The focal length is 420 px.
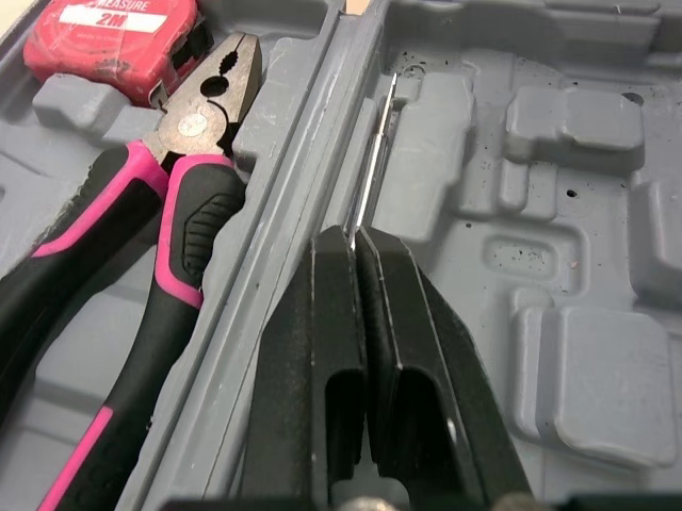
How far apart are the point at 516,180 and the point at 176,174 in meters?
0.094

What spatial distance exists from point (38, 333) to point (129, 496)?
53mm

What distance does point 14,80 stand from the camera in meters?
0.146

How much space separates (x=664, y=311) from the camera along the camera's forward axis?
3.95 inches

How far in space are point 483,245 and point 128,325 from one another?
98mm

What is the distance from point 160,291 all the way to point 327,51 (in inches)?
3.50

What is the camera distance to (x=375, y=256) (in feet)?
0.284

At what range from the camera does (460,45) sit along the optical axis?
14.6 cm

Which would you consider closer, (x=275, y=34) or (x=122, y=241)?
(x=122, y=241)

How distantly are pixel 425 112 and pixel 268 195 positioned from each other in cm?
5.1

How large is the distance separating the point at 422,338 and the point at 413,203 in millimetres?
49

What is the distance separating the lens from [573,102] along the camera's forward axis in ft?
0.379

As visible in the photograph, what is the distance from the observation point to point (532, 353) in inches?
3.55

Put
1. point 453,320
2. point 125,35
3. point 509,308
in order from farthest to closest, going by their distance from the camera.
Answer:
point 125,35 > point 509,308 > point 453,320

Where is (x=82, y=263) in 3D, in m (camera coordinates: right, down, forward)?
(-0.069, 0.002, 0.110)

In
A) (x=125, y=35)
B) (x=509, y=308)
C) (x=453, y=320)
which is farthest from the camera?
(x=125, y=35)

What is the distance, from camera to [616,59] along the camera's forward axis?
0.448ft

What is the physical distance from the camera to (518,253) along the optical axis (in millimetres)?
113

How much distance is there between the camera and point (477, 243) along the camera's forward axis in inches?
4.53

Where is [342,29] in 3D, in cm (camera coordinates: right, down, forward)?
(0.0, -7.4, 13.5)

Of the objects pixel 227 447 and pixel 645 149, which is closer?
pixel 227 447

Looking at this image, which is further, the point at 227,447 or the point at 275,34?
the point at 275,34

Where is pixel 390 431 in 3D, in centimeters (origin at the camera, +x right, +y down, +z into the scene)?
(0.8, 2.8, 6.5)
